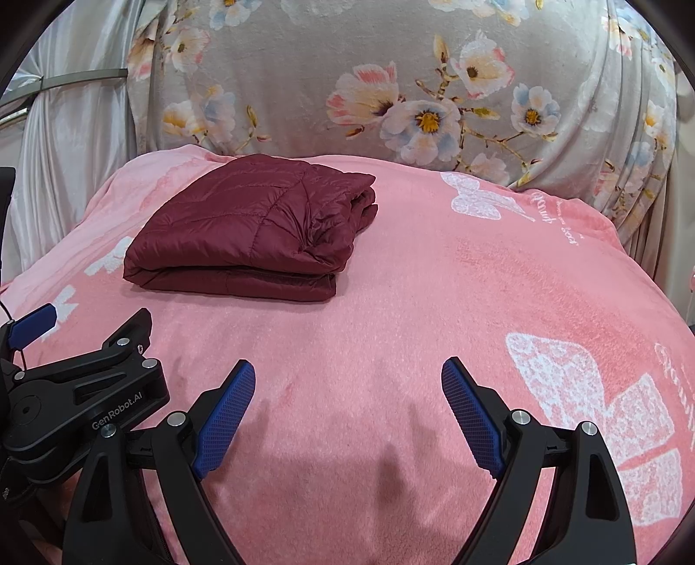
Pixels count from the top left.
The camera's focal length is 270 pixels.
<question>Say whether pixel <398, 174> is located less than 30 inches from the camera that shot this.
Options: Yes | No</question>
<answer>Yes</answer>
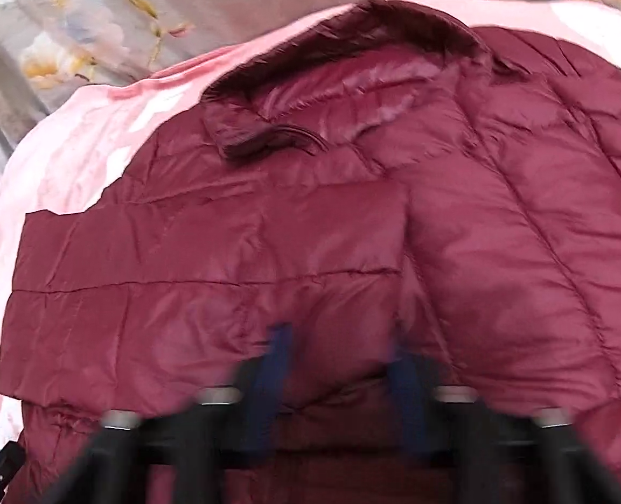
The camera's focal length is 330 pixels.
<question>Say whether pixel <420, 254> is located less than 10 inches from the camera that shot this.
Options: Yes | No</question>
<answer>Yes</answer>
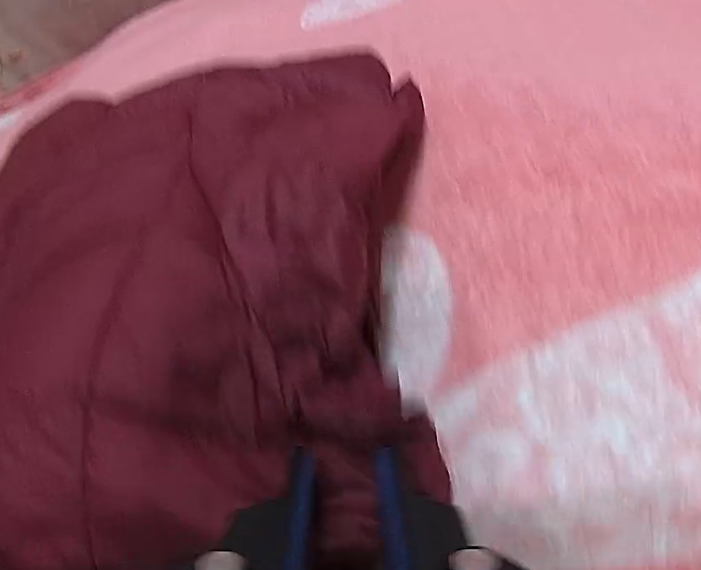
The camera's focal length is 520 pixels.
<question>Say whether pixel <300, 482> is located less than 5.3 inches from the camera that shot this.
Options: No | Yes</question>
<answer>Yes</answer>
